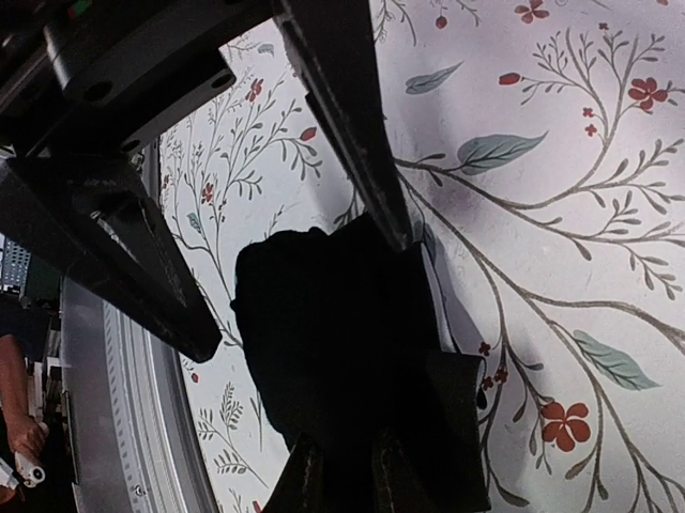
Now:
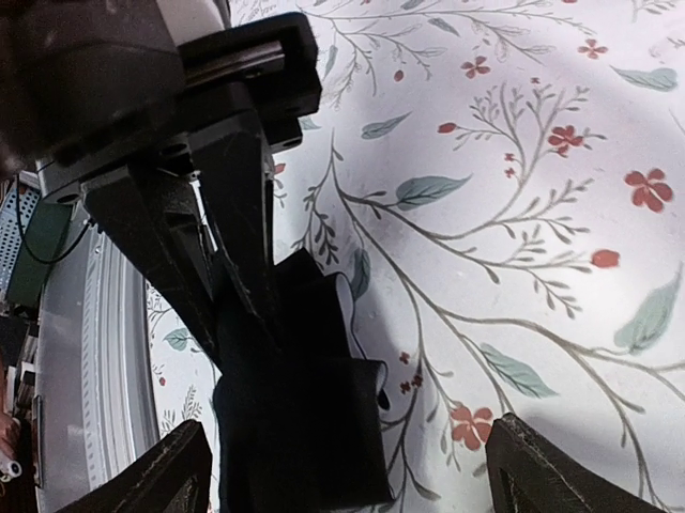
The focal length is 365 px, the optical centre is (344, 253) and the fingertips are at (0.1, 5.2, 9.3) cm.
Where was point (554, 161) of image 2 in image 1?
[639, 118]
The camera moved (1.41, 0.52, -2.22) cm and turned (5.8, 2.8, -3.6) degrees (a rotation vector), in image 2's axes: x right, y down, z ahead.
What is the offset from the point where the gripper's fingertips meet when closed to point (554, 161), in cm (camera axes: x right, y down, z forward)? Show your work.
Match in image 1: (639, 118)
Lens distortion: too large to triangulate
Depth by eye ≈ 11.1 cm
Right of the camera ≈ 7.4 cm
Down from the camera ≈ -3.2 cm
Offset = (right, down, depth) − fingertips = (7.4, -3.2, 11.1) − (0.1, 5.2, 9.3) = (7.3, -8.4, 1.8) cm
Between the fingers? no
